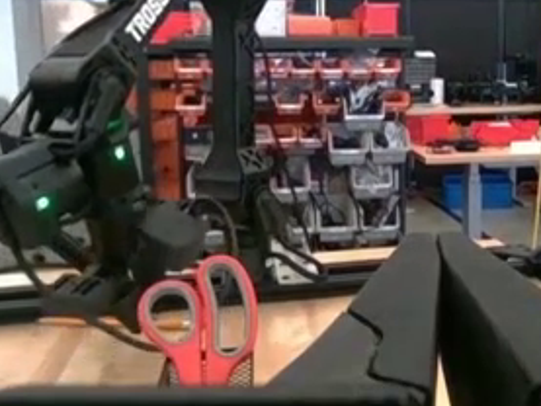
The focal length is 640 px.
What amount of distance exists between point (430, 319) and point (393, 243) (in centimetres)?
234.1

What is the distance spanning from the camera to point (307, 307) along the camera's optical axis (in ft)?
2.40

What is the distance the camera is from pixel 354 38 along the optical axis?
221.7 centimetres

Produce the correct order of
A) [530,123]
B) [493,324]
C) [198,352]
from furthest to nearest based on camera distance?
[530,123] > [198,352] > [493,324]

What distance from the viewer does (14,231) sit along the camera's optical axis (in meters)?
0.54

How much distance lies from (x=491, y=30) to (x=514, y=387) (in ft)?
15.54

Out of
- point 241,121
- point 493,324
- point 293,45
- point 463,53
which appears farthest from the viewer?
point 463,53

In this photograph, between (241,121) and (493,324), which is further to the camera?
(241,121)

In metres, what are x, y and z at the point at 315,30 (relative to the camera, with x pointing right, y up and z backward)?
(0.165, 0.623, -2.245)

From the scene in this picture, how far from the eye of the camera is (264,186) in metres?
0.75

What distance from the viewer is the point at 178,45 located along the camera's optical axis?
8.002ft

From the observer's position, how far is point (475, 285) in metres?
0.08

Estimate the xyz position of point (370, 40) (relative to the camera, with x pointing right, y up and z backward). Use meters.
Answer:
(0.358, 0.583, -2.206)

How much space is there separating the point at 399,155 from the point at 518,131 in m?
0.60

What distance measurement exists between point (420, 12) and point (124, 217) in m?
4.23

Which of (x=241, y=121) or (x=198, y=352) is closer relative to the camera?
(x=198, y=352)

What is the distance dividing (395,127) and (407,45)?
0.31 metres

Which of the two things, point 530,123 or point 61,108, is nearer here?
point 61,108

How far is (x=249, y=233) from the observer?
29.96 inches

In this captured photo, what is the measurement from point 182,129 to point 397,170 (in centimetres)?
83.1

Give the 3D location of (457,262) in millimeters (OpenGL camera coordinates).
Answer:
(27, -8, -88)

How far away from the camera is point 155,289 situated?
0.56 metres

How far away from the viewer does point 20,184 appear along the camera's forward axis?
525mm
